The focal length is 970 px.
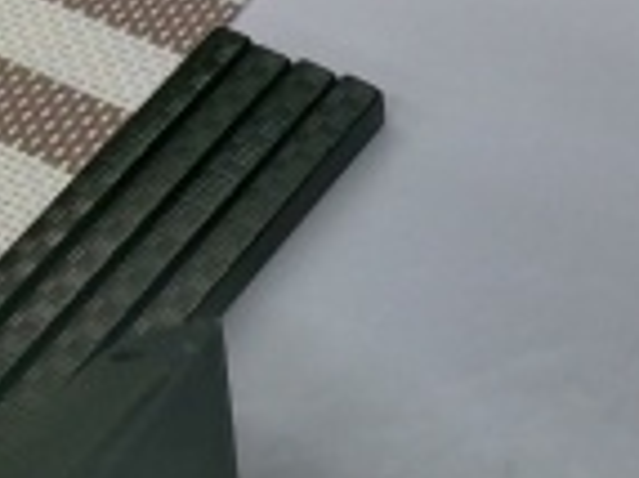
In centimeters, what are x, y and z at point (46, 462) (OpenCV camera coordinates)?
(-1.8, 1.5, 6.8)

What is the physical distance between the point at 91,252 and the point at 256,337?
0.070ft

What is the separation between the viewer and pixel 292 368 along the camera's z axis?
0.366ft

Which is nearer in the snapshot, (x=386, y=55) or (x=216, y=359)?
(x=216, y=359)

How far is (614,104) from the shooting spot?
0.12 metres

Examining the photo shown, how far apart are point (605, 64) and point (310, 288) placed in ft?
0.17

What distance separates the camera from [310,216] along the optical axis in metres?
0.12

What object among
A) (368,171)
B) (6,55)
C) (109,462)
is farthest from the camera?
(6,55)

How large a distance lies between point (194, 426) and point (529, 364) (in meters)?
0.04

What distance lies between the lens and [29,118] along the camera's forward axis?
138 mm

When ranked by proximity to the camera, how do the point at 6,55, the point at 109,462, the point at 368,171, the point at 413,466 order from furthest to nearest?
the point at 6,55 > the point at 368,171 > the point at 413,466 > the point at 109,462

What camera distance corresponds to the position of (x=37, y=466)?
0.07 meters

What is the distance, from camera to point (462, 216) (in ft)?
0.39

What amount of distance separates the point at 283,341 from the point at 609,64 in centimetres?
5.8

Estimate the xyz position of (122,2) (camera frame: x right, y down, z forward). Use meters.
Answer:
(-0.027, -0.033, 0.148)

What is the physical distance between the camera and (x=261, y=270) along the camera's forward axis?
0.12 m

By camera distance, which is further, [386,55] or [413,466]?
[386,55]

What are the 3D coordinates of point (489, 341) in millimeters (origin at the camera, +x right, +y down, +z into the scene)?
(19, 12, 109)

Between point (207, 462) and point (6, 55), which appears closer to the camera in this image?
point (207, 462)

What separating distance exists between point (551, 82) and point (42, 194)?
6.7 centimetres

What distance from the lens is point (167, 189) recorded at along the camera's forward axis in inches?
4.80

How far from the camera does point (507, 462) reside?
10.1cm

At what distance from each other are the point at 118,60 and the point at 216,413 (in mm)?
69
